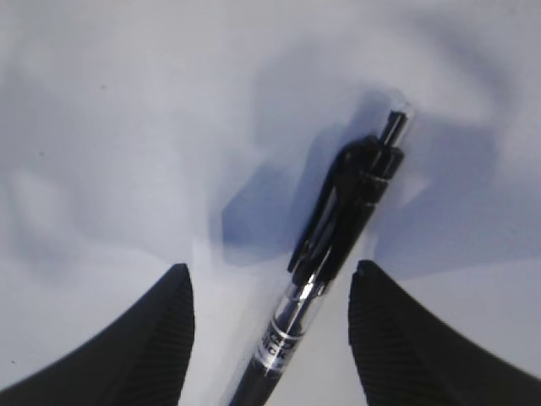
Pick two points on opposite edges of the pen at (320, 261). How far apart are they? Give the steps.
Physical span ≈ 1.4 cm
Edge pixels: (296, 248), (338, 271)
Span in the image = √((338 − 296)² + (271 − 248)²) = 48 px
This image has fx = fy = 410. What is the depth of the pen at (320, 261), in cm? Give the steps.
Distance = focal length × physical span / span in the image = 410 × 1.4 / 48 = 12.0 cm
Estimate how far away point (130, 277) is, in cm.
14.5
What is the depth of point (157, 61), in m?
0.115
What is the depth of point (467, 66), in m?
0.105
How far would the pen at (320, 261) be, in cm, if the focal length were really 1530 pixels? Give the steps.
Distance = focal length × physical span / span in the image = 1530 × 1.4 / 48 = 44.6 cm
